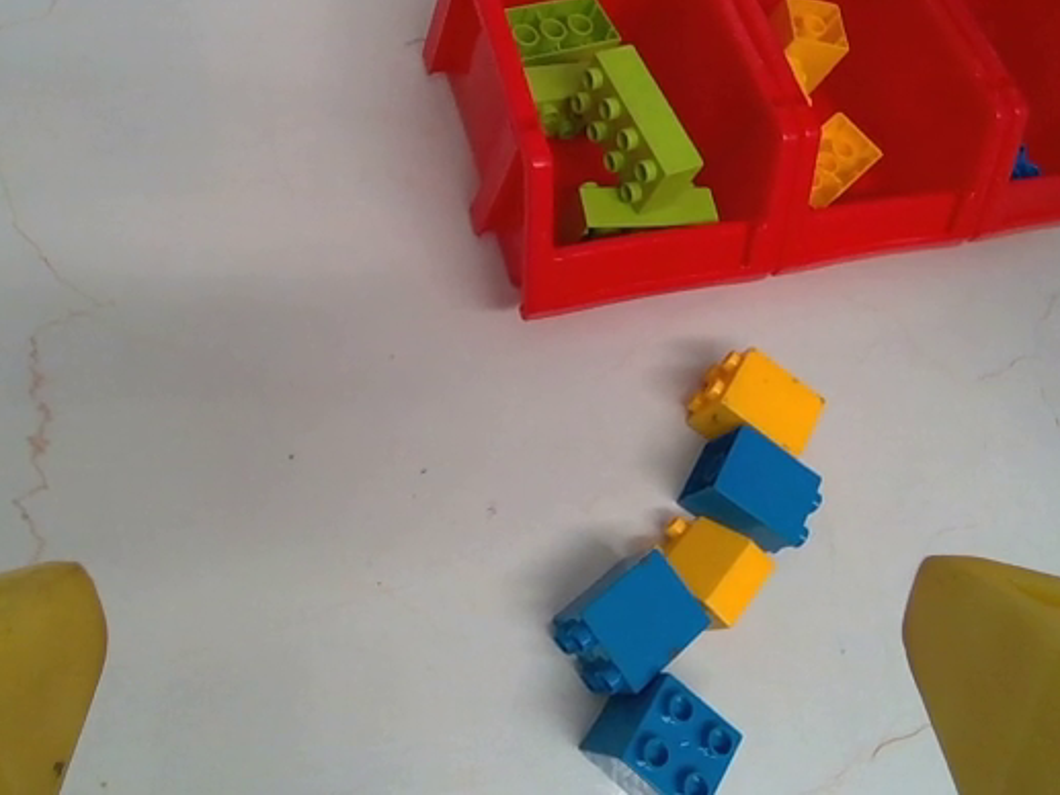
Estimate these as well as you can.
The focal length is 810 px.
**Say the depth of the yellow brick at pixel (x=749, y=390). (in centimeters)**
32.5cm

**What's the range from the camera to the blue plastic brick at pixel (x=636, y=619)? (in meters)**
0.275m

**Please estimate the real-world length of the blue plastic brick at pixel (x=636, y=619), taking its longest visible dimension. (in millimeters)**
49mm

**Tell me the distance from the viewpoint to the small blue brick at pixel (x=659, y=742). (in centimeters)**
25.1cm

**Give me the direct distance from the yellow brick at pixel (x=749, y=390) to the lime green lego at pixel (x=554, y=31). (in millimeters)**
190mm

